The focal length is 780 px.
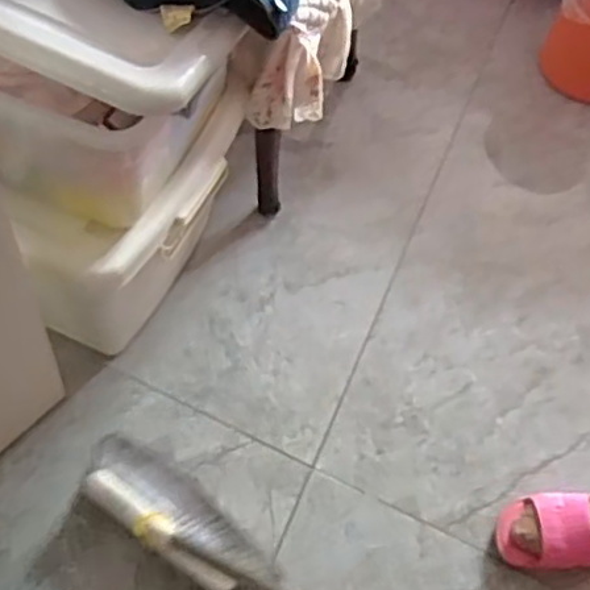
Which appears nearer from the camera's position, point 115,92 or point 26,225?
point 115,92

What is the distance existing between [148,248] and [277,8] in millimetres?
319

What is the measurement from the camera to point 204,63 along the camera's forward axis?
0.75m

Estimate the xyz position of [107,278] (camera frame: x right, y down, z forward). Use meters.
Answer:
(-0.216, -0.021, 0.888)

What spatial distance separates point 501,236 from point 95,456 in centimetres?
75.3

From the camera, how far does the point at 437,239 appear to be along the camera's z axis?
1347mm

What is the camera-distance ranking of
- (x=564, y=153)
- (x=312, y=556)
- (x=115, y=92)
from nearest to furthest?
(x=115, y=92) < (x=312, y=556) < (x=564, y=153)

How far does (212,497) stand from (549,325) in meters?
0.60

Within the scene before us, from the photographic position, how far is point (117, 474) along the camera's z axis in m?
1.06

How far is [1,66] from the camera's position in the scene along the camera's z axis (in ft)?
2.36

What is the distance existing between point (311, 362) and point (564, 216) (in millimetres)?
545

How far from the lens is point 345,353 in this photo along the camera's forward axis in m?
1.23

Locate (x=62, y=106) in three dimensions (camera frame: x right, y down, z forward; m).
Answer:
(-0.236, -0.192, 0.765)

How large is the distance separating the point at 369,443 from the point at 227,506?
0.733ft

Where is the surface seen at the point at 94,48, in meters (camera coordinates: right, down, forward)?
(-0.191, -0.235, 0.713)

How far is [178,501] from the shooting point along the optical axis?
1.07m

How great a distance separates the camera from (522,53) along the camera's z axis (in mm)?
1562

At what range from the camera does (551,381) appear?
1.24 m

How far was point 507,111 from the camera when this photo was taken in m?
1.50

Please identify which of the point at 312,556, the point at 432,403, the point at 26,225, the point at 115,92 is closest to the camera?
the point at 115,92

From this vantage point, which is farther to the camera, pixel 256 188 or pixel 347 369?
pixel 256 188

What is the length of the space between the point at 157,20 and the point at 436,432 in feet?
2.35

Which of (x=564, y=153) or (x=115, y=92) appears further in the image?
(x=564, y=153)
